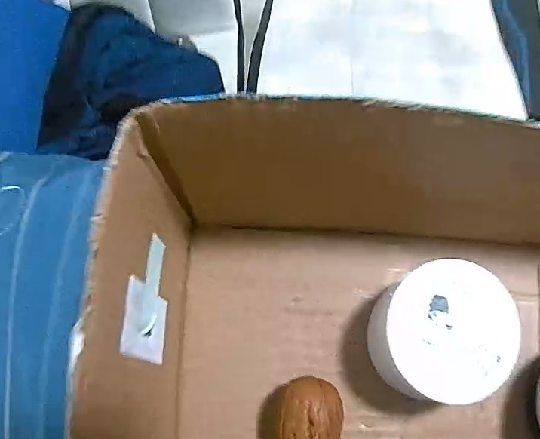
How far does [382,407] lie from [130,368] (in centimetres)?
13.3

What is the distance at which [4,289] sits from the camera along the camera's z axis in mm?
258

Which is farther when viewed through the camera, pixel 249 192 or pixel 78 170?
pixel 78 170

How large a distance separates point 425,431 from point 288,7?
28.56 inches

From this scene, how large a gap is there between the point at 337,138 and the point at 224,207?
0.081 m

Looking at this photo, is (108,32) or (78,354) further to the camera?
(108,32)

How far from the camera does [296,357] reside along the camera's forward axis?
0.237 meters

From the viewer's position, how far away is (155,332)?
0.685ft

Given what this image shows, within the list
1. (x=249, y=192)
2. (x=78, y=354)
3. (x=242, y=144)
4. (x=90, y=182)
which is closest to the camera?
(x=78, y=354)

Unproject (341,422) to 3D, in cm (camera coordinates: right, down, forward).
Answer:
(3.4, 9.8, 20.8)

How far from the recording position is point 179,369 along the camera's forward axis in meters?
0.238

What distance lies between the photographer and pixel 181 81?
658 mm

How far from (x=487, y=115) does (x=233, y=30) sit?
2.163 ft

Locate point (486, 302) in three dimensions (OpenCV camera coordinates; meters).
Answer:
(0.105, 0.038, 0.206)

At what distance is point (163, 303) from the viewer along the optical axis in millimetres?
219

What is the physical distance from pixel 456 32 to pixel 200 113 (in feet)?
2.302

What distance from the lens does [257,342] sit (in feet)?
0.793

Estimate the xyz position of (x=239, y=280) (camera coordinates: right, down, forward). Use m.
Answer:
(-0.017, 0.033, 0.255)

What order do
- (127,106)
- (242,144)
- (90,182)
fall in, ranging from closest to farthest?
(242,144) < (90,182) < (127,106)

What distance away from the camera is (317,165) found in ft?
0.682

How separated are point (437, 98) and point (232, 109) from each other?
0.568 m

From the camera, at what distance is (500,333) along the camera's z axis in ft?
0.657
